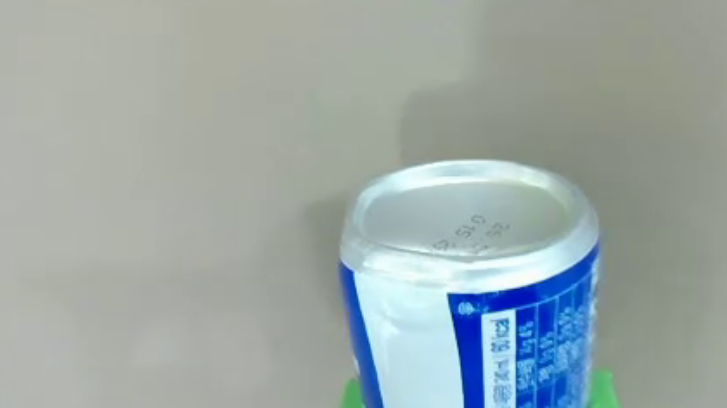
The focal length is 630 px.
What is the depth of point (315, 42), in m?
0.126
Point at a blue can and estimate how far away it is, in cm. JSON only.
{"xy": [471, 376], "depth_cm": 9.6}
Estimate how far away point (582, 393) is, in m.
0.109
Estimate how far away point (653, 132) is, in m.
0.130
